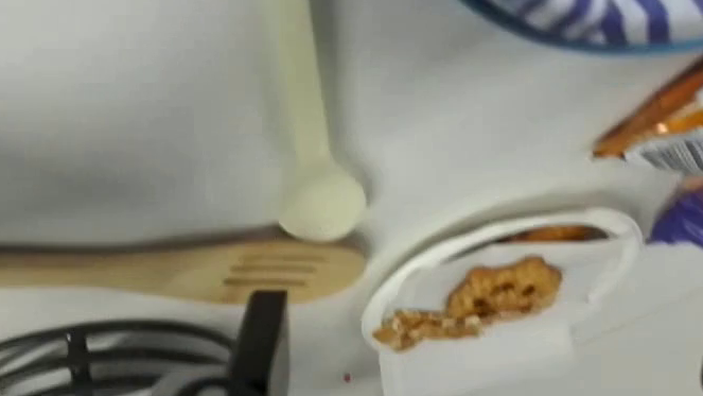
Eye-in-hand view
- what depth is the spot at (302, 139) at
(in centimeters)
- roughly 28.1cm
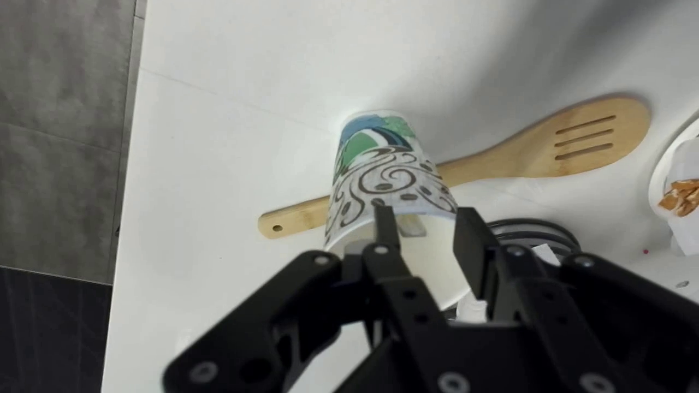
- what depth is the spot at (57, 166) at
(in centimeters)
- roughly 126.5cm
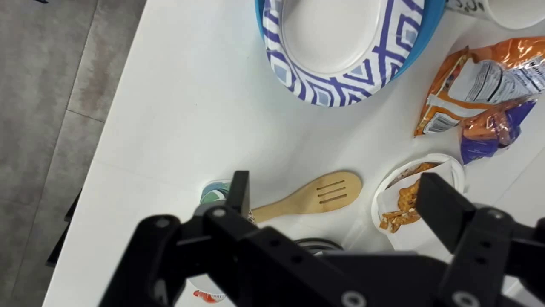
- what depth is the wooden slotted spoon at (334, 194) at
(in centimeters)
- roughly 43.8cm
